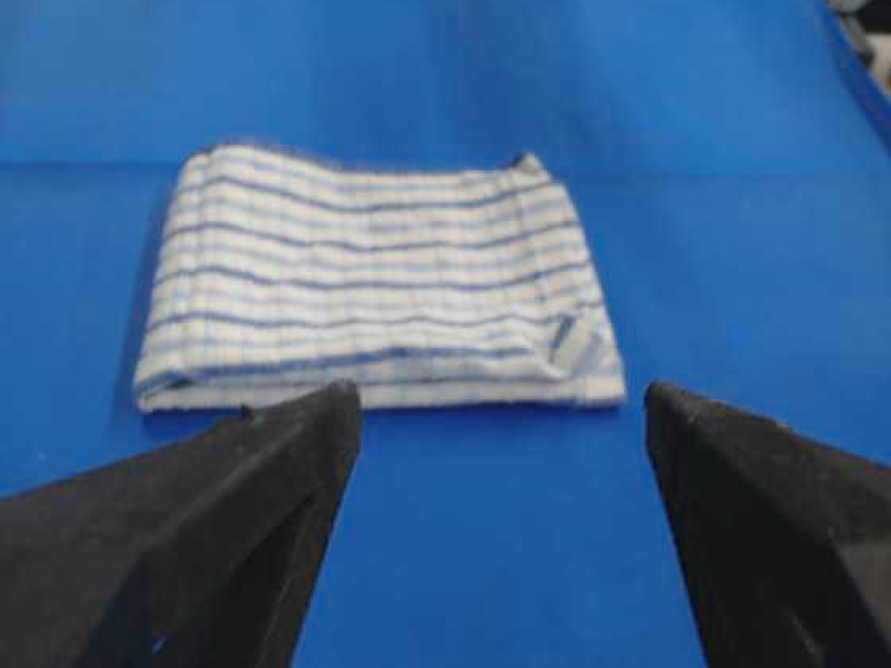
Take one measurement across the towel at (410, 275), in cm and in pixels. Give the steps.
True span ≈ 18.5 cm
Endpoints: (153, 279), (595, 273)
Span in the image = √((595 - 153)² + (279 - 273)²) = 442 px
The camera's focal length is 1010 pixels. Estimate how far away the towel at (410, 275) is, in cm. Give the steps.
Distance = focal length × true span / span in the image = 1010 × 18.5 / 442 = 42.3 cm
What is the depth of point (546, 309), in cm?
42.5
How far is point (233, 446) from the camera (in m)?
0.124
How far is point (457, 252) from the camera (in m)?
0.449
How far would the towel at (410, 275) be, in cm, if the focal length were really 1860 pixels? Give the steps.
Distance = focal length × true span / span in the image = 1860 × 18.5 / 442 = 77.9 cm
